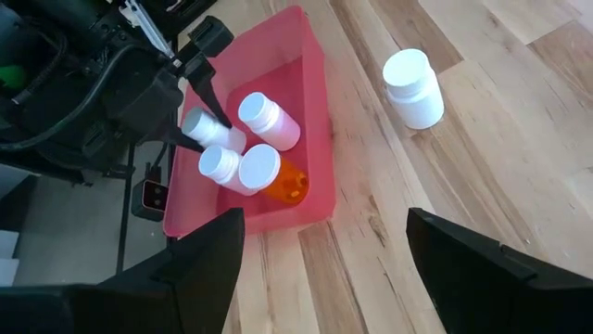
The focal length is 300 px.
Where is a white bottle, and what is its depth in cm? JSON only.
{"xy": [414, 96], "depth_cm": 24.2}
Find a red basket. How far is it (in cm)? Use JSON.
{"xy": [271, 63], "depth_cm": 42.6}
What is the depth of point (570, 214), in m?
0.206
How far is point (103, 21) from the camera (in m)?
0.241
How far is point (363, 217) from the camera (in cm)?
28.4
